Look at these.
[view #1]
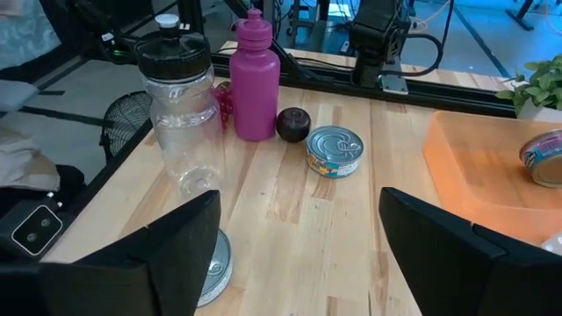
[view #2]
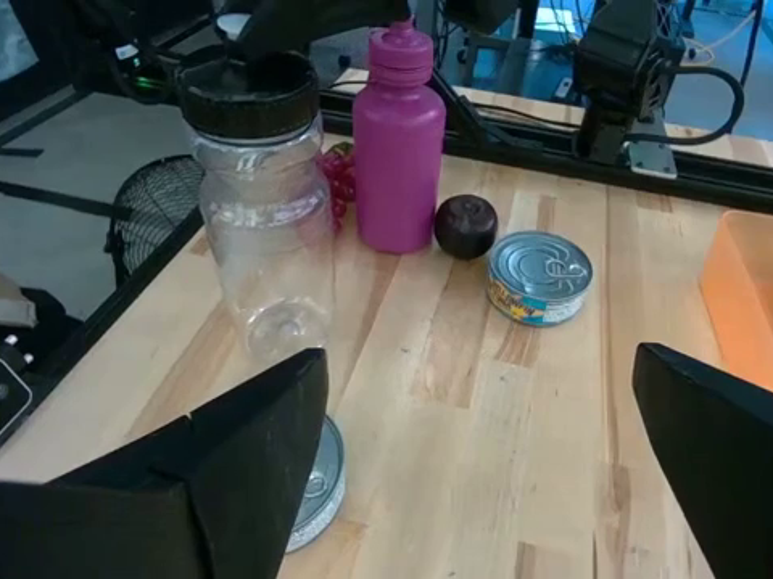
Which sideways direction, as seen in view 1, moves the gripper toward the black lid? left
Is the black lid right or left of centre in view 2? left
